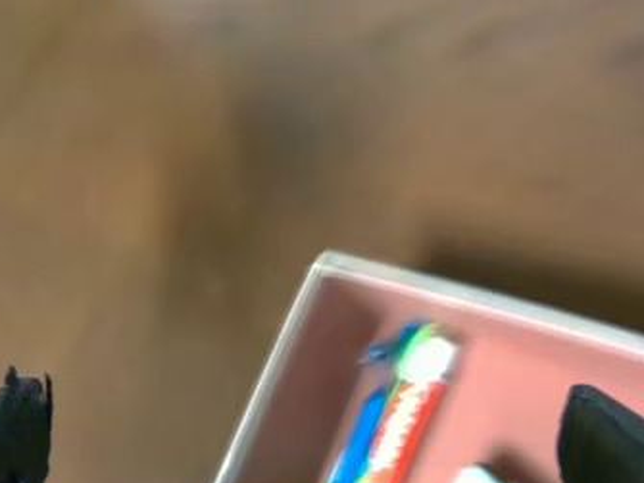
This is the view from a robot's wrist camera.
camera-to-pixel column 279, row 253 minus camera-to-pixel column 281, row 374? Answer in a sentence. The offset in depth of pixel column 279, row 253 relative to pixel column 281, row 374 is 5.8 inches.
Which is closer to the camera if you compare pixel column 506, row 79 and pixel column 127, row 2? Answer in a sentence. Between pixel column 506, row 79 and pixel column 127, row 2, the one closer to the camera is pixel column 506, row 79.
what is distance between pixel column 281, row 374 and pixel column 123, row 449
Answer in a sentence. The straight-line distance between pixel column 281, row 374 and pixel column 123, row 449 is 8.2 inches.
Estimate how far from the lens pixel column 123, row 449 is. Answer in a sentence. The camera sees pixel column 123, row 449 at a depth of 18.3 inches.
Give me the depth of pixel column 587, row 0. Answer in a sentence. Seen from the camera, pixel column 587, row 0 lies at a depth of 17.2 inches.
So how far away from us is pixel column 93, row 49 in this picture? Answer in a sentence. In this image, the depth of pixel column 93, row 49 is roughly 29.6 inches.
